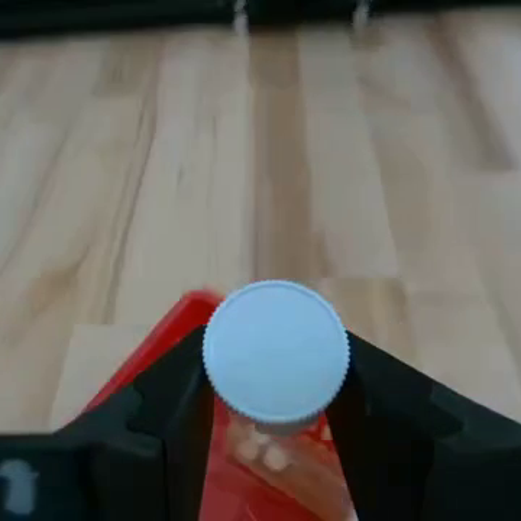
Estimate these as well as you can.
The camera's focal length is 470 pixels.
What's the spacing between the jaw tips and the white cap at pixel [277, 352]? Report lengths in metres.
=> 0.026 metres.
